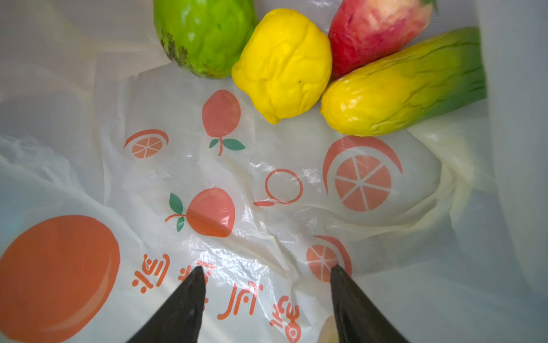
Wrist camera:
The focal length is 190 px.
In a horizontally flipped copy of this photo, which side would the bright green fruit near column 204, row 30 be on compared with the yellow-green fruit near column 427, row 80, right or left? Right.
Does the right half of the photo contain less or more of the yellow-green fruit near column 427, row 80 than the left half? More.
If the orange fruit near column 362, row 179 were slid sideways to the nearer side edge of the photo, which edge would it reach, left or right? Right.
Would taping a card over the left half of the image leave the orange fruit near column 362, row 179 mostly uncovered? Yes.
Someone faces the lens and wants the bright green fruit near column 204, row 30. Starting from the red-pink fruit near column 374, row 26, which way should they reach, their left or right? Right.
